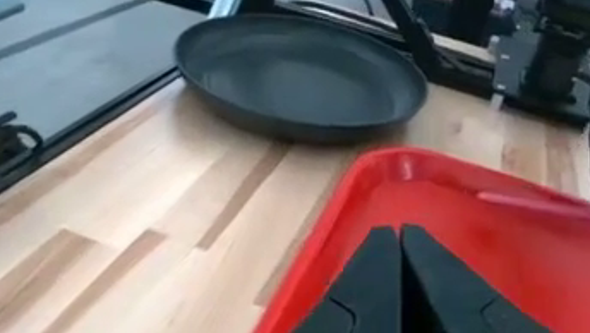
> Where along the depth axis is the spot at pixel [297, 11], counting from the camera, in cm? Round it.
72
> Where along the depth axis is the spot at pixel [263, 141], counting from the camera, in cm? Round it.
48
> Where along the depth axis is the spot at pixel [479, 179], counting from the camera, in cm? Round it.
46
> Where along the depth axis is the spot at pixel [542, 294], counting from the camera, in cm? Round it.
38
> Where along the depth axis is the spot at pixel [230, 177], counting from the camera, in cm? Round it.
43
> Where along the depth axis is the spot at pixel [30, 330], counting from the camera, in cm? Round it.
29
